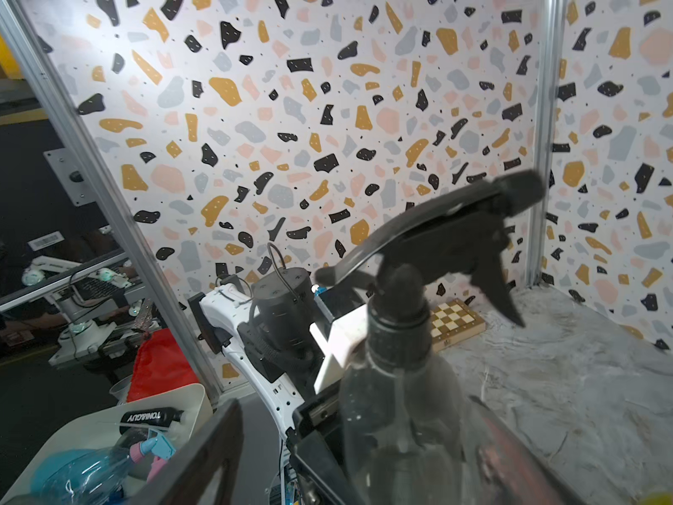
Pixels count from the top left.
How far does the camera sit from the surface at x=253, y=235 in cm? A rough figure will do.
69cm
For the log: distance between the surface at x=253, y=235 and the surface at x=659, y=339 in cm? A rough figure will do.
96cm
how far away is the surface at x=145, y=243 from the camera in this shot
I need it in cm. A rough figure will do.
63cm
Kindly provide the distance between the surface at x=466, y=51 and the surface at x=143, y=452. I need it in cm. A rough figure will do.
105cm
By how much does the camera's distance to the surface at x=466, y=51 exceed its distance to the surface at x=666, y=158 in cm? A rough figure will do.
13cm
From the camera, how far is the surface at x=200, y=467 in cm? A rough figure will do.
7cm
